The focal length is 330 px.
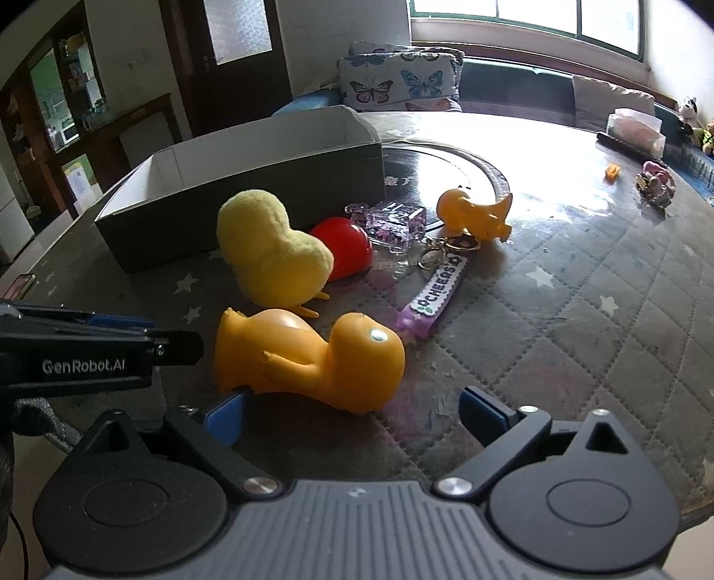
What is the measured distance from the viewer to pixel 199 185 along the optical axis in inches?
9.47

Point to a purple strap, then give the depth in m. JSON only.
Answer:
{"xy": [435, 297], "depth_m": 0.209}

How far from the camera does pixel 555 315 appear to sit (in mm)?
199

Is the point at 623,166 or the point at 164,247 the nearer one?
the point at 164,247

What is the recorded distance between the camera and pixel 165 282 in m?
0.27

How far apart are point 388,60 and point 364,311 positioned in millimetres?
1668

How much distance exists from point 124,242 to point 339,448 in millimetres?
274

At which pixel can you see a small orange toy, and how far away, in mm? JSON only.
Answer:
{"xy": [476, 216], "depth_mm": 239}

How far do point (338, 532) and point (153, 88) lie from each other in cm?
287.6

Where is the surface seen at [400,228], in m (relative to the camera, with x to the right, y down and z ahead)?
(0.035, -0.064, 0.256)

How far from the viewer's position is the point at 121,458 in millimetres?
55

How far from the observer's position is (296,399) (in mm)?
181

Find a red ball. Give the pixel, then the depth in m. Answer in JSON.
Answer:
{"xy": [346, 253], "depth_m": 0.238}

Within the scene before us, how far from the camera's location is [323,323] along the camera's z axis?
218 millimetres

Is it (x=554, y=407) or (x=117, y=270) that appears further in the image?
(x=117, y=270)

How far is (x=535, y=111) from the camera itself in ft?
4.79

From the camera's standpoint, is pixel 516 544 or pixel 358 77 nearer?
pixel 516 544

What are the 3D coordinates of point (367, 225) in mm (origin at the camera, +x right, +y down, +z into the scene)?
(9, -68, 264)

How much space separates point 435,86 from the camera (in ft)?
4.42

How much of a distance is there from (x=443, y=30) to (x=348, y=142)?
2.34 meters

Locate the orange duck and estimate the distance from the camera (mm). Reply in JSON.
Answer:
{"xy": [307, 359], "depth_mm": 146}

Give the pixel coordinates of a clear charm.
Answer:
[392,225]
